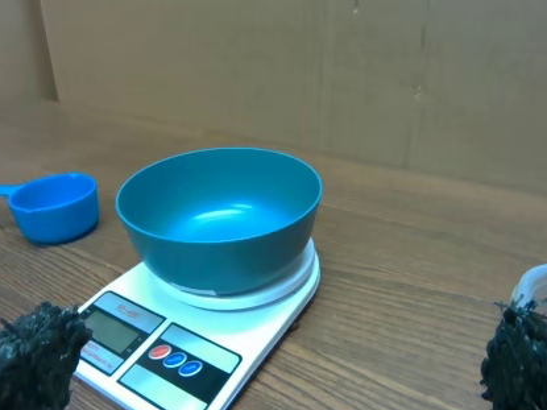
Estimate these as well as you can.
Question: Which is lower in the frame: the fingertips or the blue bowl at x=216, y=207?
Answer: The fingertips are lower in the frame.

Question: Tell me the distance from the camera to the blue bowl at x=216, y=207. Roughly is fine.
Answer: The blue bowl at x=216, y=207 sits 432 mm from the camera.

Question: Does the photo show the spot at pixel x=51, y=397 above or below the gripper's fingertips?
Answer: In the photo, the spot at pixel x=51, y=397 is below the gripper's fingertips.

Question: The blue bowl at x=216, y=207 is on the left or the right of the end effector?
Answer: With respect to the fingers, the blue bowl at x=216, y=207 is located on the left.

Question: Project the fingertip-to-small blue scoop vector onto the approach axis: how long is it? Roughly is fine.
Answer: Projected onto the approach axis, the distance from the fingertips to the small blue scoop comes to 304 mm.

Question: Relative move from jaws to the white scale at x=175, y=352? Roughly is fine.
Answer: Seen from the gripper's frame, the fingertips reach the white scale by moving 82 mm to the left, 172 mm down and 150 mm forward.

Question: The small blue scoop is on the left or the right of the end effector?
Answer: To grasp the small blue scoop, the jaws have to slide left.

